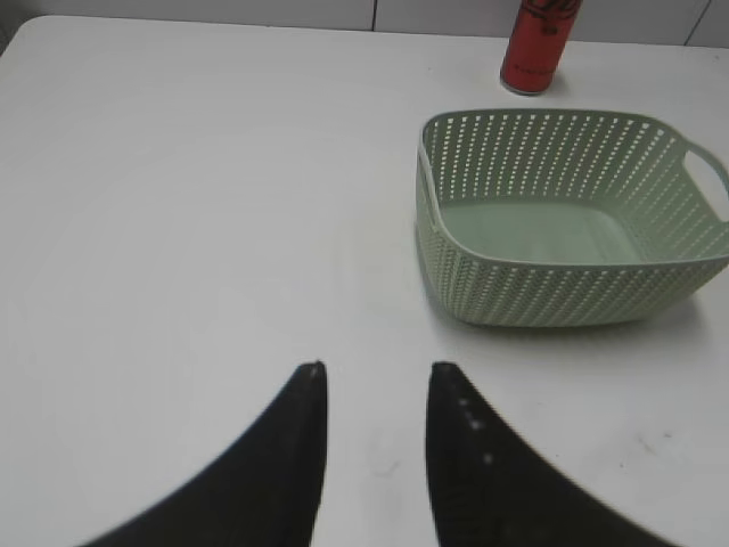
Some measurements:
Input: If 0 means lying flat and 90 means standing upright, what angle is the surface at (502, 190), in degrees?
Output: about 87 degrees
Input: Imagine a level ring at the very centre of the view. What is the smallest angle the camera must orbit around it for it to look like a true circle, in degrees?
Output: about 39 degrees
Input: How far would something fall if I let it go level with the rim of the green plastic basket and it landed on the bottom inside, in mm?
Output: about 93mm
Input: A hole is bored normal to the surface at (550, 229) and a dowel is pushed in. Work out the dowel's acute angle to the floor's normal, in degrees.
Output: about 1 degree
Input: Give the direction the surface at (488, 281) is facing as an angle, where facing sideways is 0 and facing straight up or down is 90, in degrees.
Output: about 3 degrees
